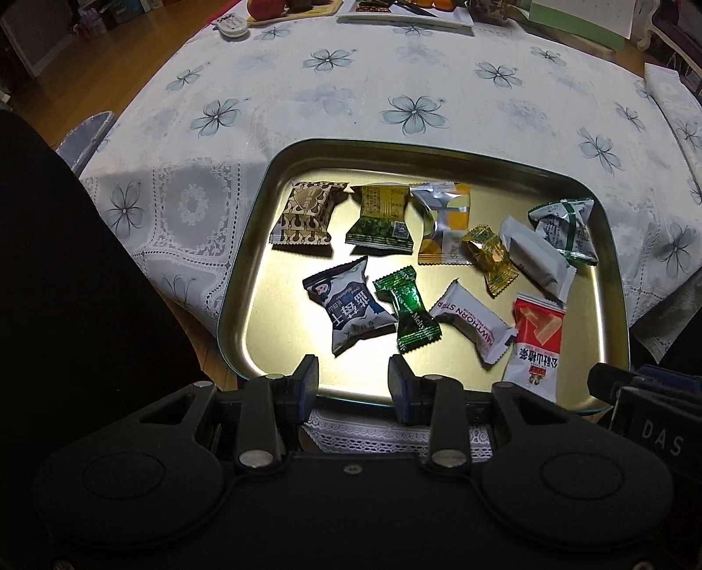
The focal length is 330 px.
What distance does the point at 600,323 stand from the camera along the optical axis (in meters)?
0.223

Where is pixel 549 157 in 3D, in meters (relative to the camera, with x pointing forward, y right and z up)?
(0.303, 0.221, 0.146)

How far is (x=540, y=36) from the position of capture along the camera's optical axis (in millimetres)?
445

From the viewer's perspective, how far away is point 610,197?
10.91 inches

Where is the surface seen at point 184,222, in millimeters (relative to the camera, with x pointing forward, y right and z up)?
(344, -200, 75)

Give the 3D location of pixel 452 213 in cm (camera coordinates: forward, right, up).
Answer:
(25.4, 8.0, 5.9)

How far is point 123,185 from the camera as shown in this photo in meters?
0.348

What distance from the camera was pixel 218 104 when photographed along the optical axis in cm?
37.0

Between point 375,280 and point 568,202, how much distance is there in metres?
0.191

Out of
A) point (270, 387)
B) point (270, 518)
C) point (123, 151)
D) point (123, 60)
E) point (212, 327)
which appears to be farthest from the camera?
point (123, 60)

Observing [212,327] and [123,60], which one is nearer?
[212,327]

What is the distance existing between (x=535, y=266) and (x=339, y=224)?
6.51 inches

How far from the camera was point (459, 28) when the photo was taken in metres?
0.440

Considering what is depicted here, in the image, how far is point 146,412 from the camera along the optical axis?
0.235 ft

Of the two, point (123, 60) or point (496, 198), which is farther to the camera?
point (123, 60)

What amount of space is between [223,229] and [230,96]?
20.9 centimetres

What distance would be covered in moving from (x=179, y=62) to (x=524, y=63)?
62.7 cm

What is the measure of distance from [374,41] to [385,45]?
0.94 inches

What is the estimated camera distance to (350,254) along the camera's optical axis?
262 mm

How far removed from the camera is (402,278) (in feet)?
0.791

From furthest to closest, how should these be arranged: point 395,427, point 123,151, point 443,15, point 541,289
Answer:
point 443,15 → point 123,151 → point 541,289 → point 395,427

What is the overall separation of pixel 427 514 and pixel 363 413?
0.181m

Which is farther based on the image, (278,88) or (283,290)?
(278,88)
